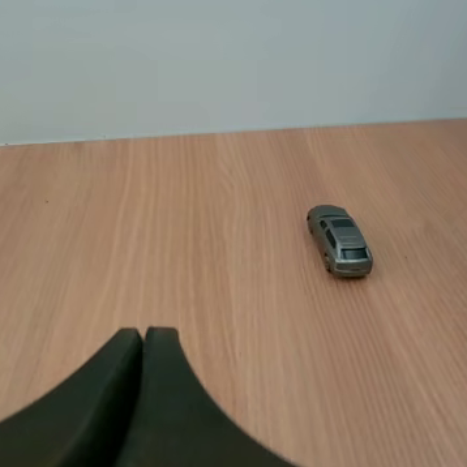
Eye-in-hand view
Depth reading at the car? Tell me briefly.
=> About 31.3cm from the camera.
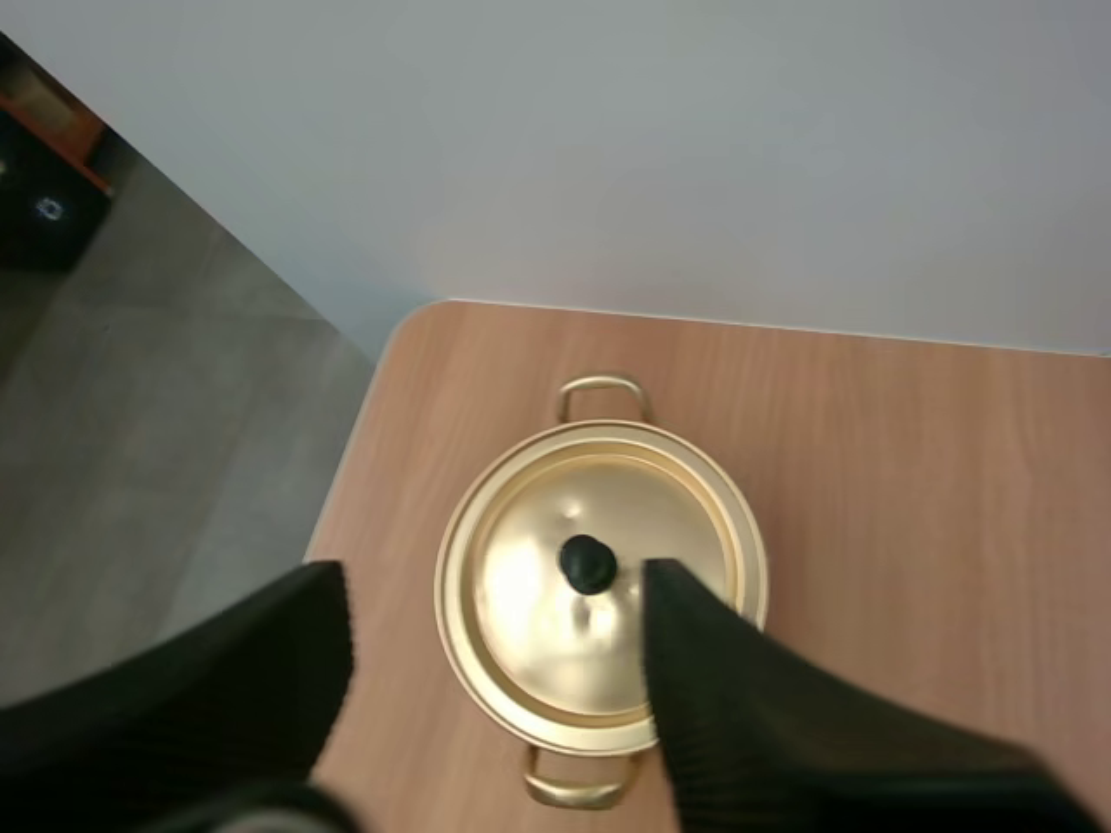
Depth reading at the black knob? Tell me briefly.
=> About 32.3cm from the camera.
